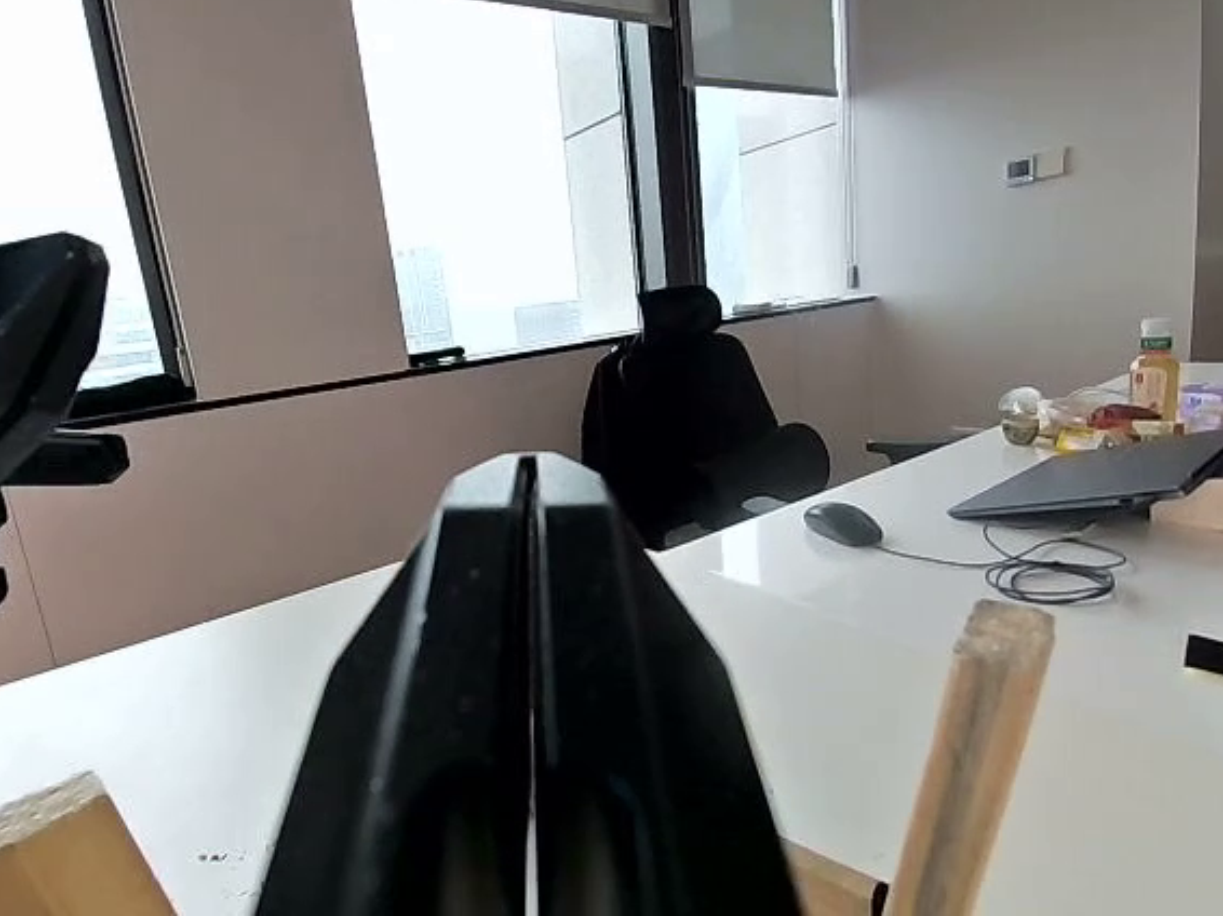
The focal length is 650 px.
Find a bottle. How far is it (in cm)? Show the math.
Pixel: (1154, 376)
Endpoints: (1154, 318), (1154, 409)
Size in the image = 409 − 318 = 91 px
Actual size ≈ 14.4 cm
Distance = focal length × actual size ÷ size in the image = 650 × 14.4 ÷ 91 = 102.9 cm
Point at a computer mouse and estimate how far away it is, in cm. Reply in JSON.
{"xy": [837, 521], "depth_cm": 82.8}
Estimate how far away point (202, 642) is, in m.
0.74
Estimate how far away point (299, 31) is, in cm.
140.7
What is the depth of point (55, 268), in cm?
11.0
